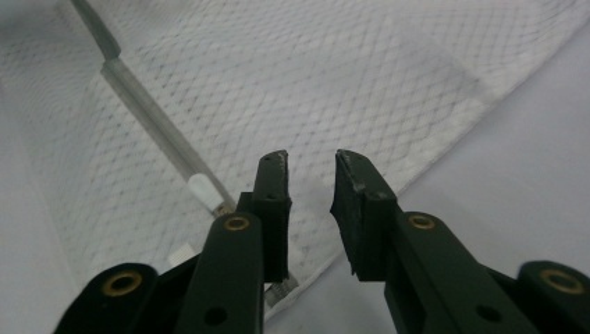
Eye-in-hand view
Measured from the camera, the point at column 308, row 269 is 0.13 meters away.
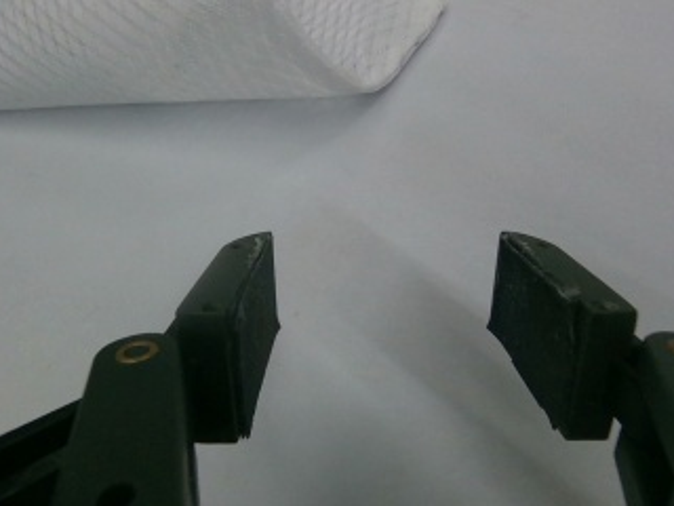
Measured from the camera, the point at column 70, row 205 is 0.18 meters away.
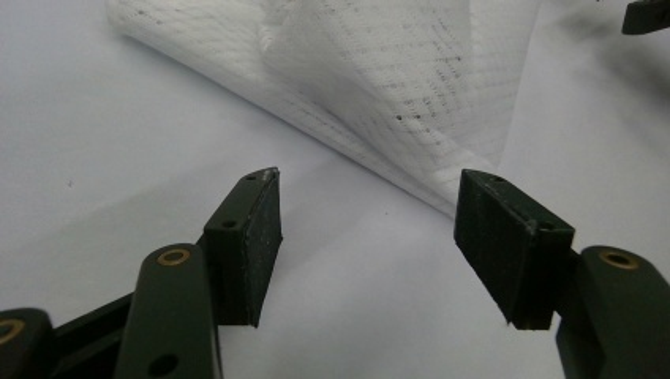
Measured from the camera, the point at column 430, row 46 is 0.12 meters away.
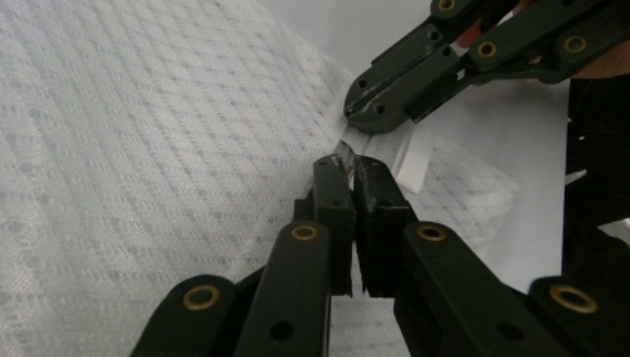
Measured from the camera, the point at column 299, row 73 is 0.13 meters away.
